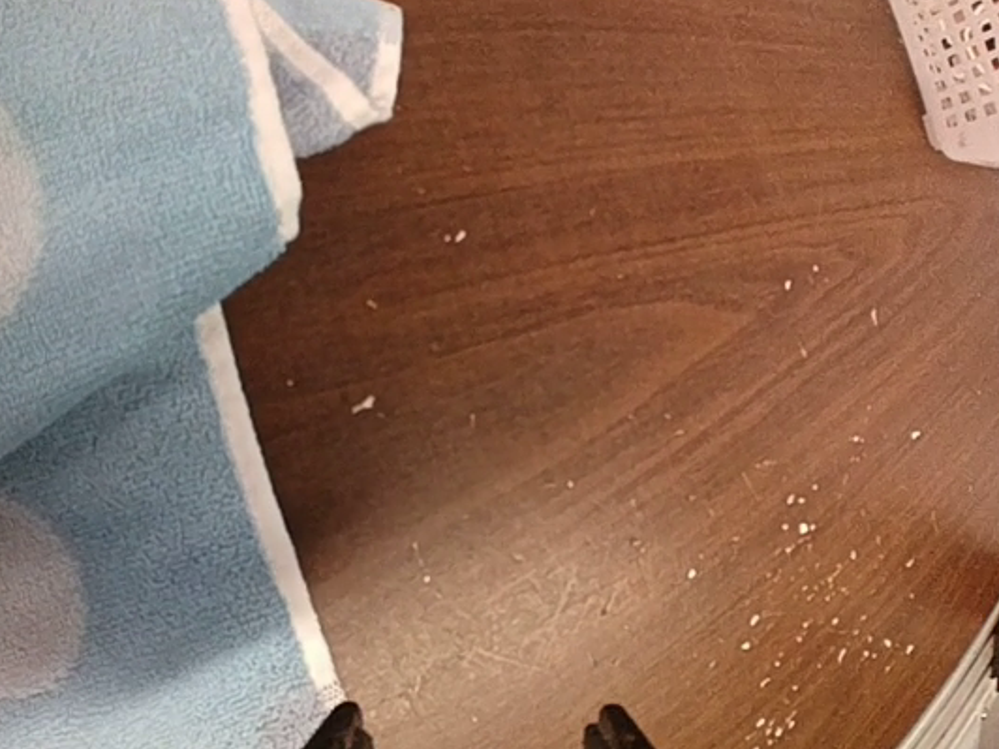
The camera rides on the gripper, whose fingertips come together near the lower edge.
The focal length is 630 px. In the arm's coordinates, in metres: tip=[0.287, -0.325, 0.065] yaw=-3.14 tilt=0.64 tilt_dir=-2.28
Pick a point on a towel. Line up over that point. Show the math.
Towel: pixel (91, 650)
Spot straight below the gripper: (375, 636)
Error right in the image: about -0.067 m
Error up in the image: about 0.001 m
Image right, in the arm's axes = (cos(yaw), sin(yaw)) = (cos(-3.14), sin(-3.14)) = (-1.000, -0.002)
Image up, in the arm's axes = (-sin(yaw), cos(yaw)) = (0.002, -1.000)
Move = error right * image right + error up * image up = -0.067 * (-1.000, -0.002) + 0.001 * (0.002, -1.000) = (0.067, -0.001) m
Target = tip + move = (0.287, -0.325) + (0.067, -0.001) = (0.354, -0.326) m
Length of the move = sqrt(0.067^2 + (-0.001)^2) = 0.067 m
Lined up already (within 0.02 m)? 0.067 >= 0.02, so no
